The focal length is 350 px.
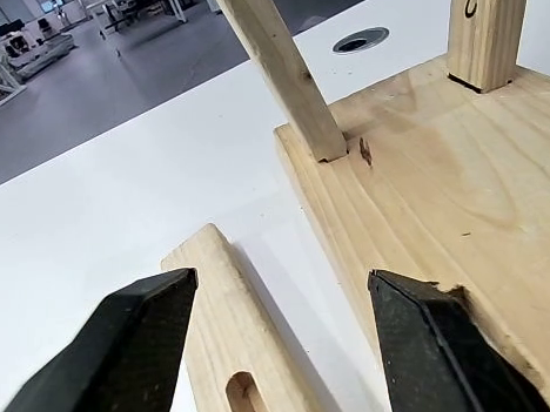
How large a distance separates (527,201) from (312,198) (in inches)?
3.39

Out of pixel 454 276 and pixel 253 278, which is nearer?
pixel 454 276

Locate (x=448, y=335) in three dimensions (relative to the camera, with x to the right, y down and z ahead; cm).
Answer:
(3.0, 2.2, 5.8)

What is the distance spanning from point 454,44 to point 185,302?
0.653ft

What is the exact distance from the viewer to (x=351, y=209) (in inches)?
6.12

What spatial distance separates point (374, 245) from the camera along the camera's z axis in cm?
13.4

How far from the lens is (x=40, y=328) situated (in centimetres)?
21.2

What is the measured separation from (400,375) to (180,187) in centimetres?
24.3

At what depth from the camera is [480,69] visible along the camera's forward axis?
18.7 centimetres

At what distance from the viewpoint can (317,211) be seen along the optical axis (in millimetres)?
163

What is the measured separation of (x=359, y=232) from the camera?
14.3cm

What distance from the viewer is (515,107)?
17.1cm

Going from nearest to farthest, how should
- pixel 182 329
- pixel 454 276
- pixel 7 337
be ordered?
pixel 182 329, pixel 454 276, pixel 7 337

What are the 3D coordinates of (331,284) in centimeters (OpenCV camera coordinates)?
(2.6, 3.6, 15.9)

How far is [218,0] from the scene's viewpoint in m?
0.161

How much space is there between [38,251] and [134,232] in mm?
92

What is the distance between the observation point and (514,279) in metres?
0.103

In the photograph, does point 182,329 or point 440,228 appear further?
point 440,228

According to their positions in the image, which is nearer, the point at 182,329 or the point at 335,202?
the point at 182,329

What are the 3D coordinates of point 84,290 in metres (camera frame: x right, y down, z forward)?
(-0.120, 0.054, 0.226)

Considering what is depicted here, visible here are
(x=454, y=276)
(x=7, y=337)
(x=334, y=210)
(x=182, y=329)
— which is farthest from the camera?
(x=7, y=337)

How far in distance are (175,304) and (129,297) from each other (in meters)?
0.013
